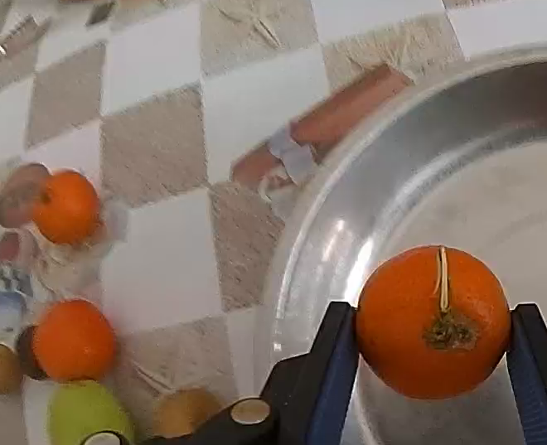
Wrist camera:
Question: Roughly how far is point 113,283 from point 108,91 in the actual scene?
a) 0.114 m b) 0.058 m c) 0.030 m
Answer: a

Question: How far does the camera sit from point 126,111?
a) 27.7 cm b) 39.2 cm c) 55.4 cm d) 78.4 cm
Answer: a

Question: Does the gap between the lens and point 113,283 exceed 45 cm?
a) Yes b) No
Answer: b

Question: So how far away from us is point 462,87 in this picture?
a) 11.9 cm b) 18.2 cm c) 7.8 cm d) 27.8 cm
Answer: b

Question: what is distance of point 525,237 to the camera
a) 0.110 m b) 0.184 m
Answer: b

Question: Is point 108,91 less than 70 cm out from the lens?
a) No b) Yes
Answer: b

